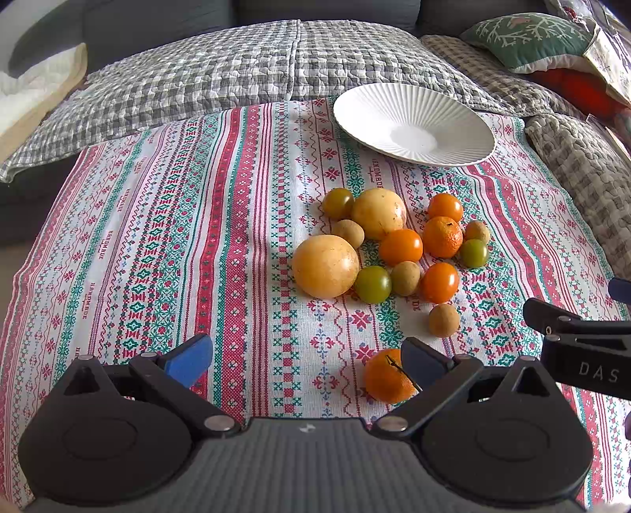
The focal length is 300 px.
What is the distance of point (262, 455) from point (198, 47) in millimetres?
790

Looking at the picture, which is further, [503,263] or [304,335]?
[503,263]

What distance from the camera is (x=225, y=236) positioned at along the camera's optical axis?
0.274 metres

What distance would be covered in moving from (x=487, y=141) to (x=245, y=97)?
1.161 feet

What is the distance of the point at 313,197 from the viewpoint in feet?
0.971

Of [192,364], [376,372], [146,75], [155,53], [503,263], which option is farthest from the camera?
[155,53]

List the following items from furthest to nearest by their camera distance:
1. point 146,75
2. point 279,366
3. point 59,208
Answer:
point 146,75, point 59,208, point 279,366

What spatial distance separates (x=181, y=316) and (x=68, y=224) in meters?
0.263

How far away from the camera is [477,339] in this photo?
0.207 m

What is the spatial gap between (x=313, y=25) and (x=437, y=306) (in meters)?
0.808

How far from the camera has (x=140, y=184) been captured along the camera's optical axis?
326 mm

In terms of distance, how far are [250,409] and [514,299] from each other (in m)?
0.246

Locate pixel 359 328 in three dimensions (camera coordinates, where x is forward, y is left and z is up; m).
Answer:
(0.222, -0.041, -0.045)

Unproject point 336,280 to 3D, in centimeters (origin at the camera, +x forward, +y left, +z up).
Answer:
(21.4, -2.2, -0.7)

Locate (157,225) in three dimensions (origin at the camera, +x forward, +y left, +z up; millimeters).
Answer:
(288, 161, 49)

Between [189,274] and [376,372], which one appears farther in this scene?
[189,274]

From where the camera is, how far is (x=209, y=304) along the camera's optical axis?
235mm

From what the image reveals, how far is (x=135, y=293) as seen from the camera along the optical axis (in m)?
0.240

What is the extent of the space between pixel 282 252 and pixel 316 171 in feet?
0.394

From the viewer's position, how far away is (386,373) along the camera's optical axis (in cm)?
17.7

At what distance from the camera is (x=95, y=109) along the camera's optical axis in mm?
402

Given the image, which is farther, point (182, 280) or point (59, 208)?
point (59, 208)

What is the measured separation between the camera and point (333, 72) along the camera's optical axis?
1.281ft
